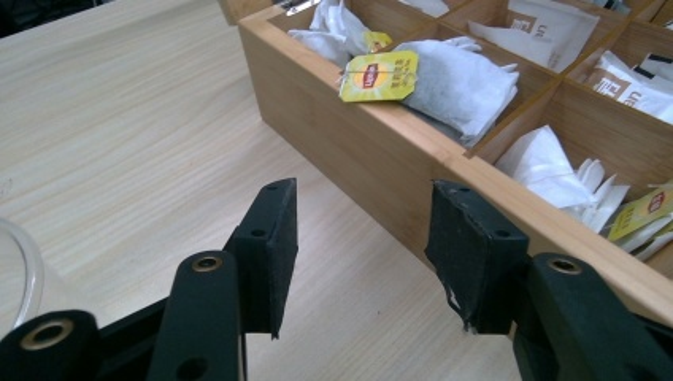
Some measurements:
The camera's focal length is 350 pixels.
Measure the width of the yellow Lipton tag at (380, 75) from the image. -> It measures about 0.033 meters.
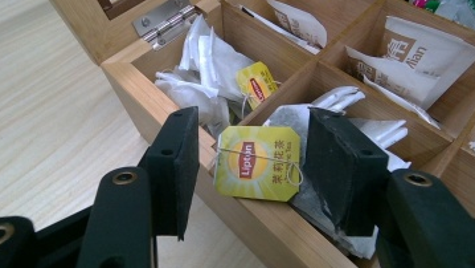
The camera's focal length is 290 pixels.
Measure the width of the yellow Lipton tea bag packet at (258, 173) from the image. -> It measures about 0.032 meters.
